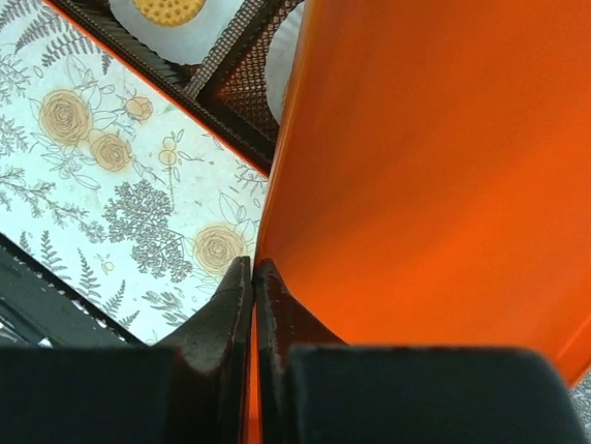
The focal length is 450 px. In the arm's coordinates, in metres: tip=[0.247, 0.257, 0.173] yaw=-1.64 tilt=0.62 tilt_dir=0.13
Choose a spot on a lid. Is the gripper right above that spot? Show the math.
Lid: pixel (476, 220)
Spot straight below the gripper: (290, 167)
Gap right in the image ≈ 0.088 m
Gap up in the image ≈ -0.001 m
Image right, in the arm's axes = (cos(yaw), sin(yaw)) = (cos(-1.64), sin(-1.64)) = (-0.069, -0.998)
Image up, in the arm's axes = (-sin(yaw), cos(yaw)) = (0.998, -0.069)
Move = gap right · image right + gap up · image up = 0.088 · (-0.069, -0.998) + (-0.001) · (0.998, -0.069) = (-0.007, -0.088) m
Target = tip + move = (0.247, 0.257) + (-0.007, -0.088) = (0.240, 0.169) m
Distance to move = √((-0.007)² + (-0.088)²) = 0.088 m
Lined up (within 0.02 m)? 0.088 ≥ 0.02, so no
